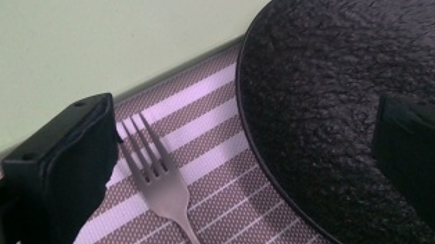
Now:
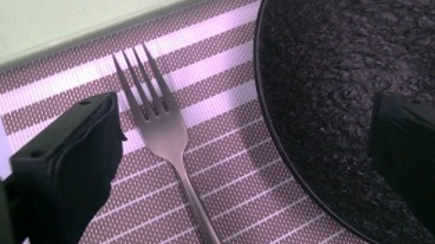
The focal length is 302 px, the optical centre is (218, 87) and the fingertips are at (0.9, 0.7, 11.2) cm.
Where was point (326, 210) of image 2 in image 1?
[336, 242]
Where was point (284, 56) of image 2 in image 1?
[265, 103]
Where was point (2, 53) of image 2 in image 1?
[8, 140]
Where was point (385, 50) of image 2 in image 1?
[355, 86]
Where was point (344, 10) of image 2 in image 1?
[310, 58]
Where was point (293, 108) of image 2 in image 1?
[282, 149]
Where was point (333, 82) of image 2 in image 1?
[315, 121]
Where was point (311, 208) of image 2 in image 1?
out of view
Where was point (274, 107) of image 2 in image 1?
[265, 149]
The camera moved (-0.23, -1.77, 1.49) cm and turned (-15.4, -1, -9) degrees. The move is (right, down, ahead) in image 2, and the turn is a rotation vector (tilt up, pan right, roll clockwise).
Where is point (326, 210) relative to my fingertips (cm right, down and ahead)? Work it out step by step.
In image 1: (336, 242)
Lens distortion: small
With the camera's turn undone = (336, 242) rotated by (15.4, 1, 9) degrees = (313, 166)
Disparity in y = 166 − 210 = -44 px
Pixels from centre = 166 − 87 = 79 px
Depth = (focal length × move down − pixels from centre × move ahead) ÷ disparity = (302 × (-1.77) − 79 × 1.49) ÷ (-44) = (-534.54 − 117.71) ÷ (-44) = -652.25 ÷ (-44) = 14.8 cm
Right of the camera = (x − centre x) × depth ÷ focal length = (326 − 218) × 14.8 ÷ 302 = 5.3 cm
Down from the camera = (y − centre y) × depth ÷ focal length = (210 − 87) × 14.8 ÷ 302 = 6.0 cm
From the fingertips = (right, down, depth) − fingertips = (5.3, 6.0, 14.8) − (0.9, 0.7, 11.2) = (4.4, 5.3, 3.6) cm
Would the fingertips close on that exact spot? no
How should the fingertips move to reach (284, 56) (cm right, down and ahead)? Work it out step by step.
In image 1: (265, 103)
Lens distortion: small
With the camera's turn undone = (265, 103) rotated by (15.4, 1, 9) degrees = (275, 29)
Disparity in y = 29 − 56 = -27 px
Pixels from centre = 29 − 87 = -58 px
Depth = (focal length × move down − pixels from centre × move ahead) ÷ disparity = (302 × (-1.77) − (-58) × 1.49) ÷ (-27) = (-534.54 − (-86.42)) ÷ (-27) = -448.12 ÷ (-27) = 16.6 cm
Right of the camera = (x − centre x) × depth ÷ focal length = (284 − 218) × 16.6 ÷ 302 = 3.6 cm
Down from the camera = (y − centre y) × depth ÷ focal length = (56 − 87) × 16.6 ÷ 302 = -1.7 cm
From the fingertips = (right, down, depth) − fingertips = (3.6, -1.7, 16.6) − (0.9, 0.7, 11.2) = (2.7, -2.4, 5.4) cm
Would the fingertips close on that exact spot? no
